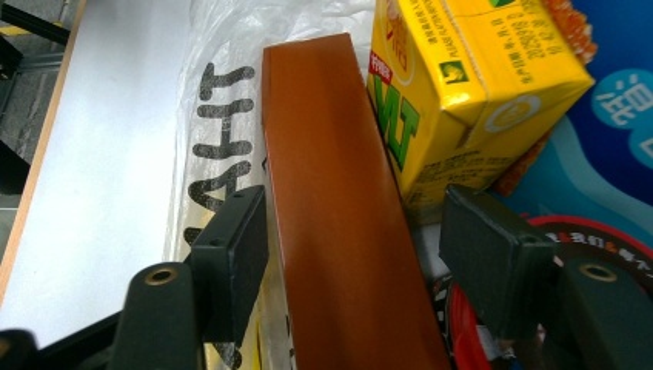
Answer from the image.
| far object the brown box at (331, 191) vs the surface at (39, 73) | surface at (39, 73) |
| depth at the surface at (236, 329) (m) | 0.069 |
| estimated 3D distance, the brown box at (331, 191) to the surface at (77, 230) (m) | 0.153 |
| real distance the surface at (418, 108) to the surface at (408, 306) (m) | 0.064 |
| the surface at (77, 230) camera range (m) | 0.185 |
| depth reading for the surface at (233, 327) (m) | 0.068 |
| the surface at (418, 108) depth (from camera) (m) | 0.102 |
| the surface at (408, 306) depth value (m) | 0.111 |
